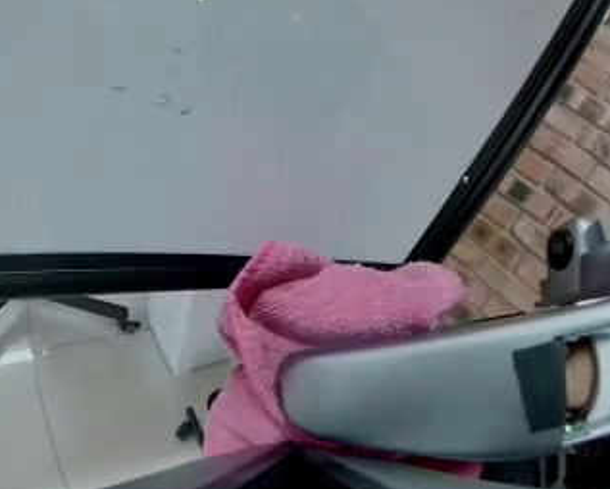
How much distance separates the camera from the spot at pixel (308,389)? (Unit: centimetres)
8.7 centimetres.

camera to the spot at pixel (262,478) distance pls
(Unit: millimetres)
71 millimetres.

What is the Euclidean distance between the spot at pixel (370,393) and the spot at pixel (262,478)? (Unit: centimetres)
4.3 centimetres.

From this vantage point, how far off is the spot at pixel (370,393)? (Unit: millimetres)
81 millimetres.

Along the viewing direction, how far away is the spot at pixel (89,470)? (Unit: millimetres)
522 millimetres.

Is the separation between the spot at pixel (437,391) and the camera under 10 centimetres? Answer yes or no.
Yes.

